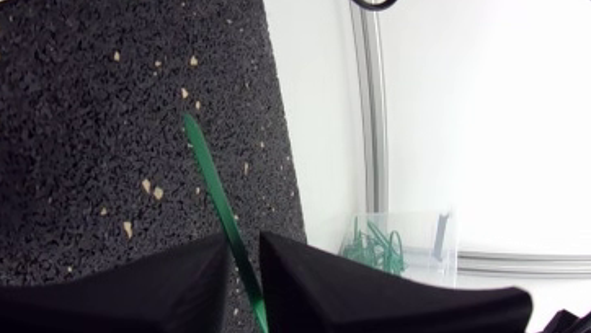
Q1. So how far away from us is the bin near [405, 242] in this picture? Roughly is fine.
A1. Looking through the camera, the bin near [405, 242] is about 54 cm away.

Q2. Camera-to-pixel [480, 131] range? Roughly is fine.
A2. The camera is separated from pixel [480, 131] by 64 cm.

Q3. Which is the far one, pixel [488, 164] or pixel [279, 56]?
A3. Of pixel [488, 164] and pixel [279, 56], the one with the larger depth is pixel [488, 164].

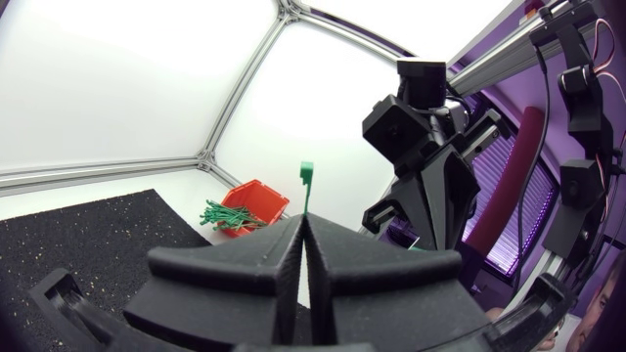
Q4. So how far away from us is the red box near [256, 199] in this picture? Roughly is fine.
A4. Looking through the camera, the red box near [256, 199] is about 74 cm away.

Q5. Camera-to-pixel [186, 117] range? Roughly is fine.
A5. The camera is separated from pixel [186, 117] by 69 cm.

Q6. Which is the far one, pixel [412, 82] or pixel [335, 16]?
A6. Of pixel [412, 82] and pixel [335, 16], the one with the larger depth is pixel [335, 16].

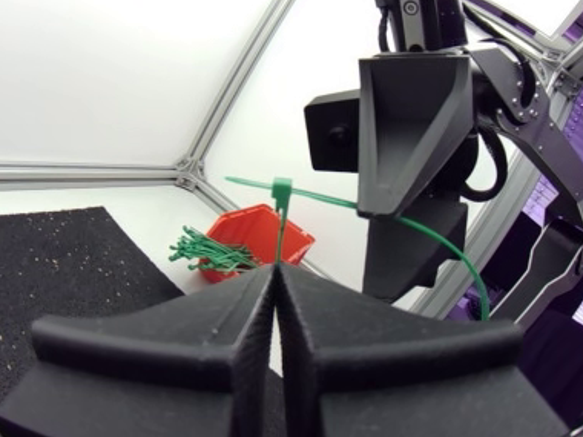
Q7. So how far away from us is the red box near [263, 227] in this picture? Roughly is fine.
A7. Looking through the camera, the red box near [263, 227] is about 77 cm away.

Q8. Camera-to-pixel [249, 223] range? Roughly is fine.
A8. The camera is separated from pixel [249, 223] by 73 cm.

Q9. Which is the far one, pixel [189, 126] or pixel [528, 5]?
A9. Of pixel [189, 126] and pixel [528, 5], the one with the larger depth is pixel [189, 126].

